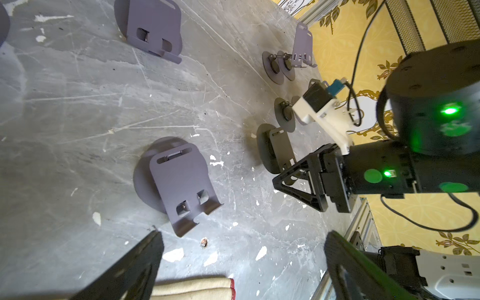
How distant is the low stand at (x=182, y=187) from the gripper fingertips?
A) 9 in
B) 4 in
C) 14 in
D) 6 in
B)
